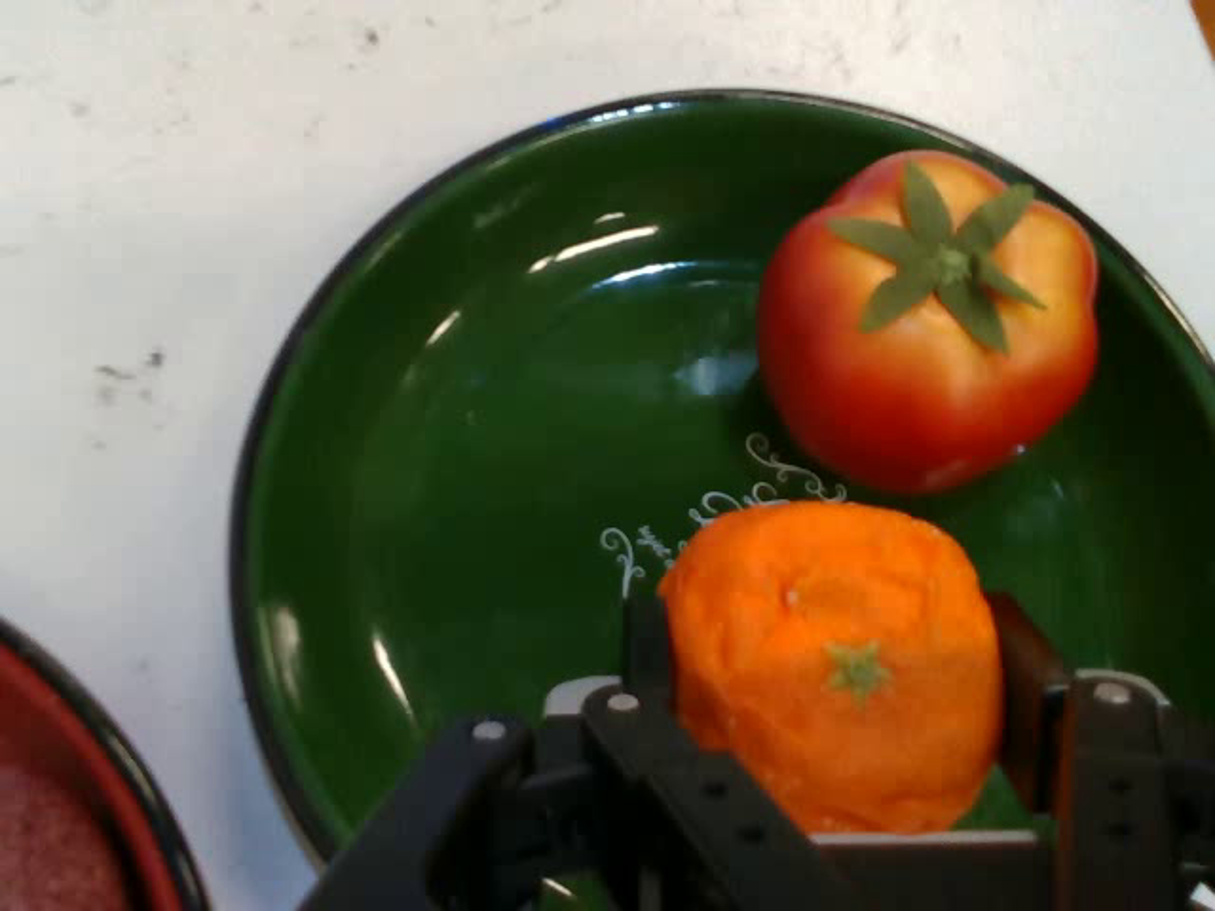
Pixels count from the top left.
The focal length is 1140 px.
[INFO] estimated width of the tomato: 7.3 centimetres
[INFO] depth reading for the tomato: 23.2 centimetres
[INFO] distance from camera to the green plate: 28.0 centimetres
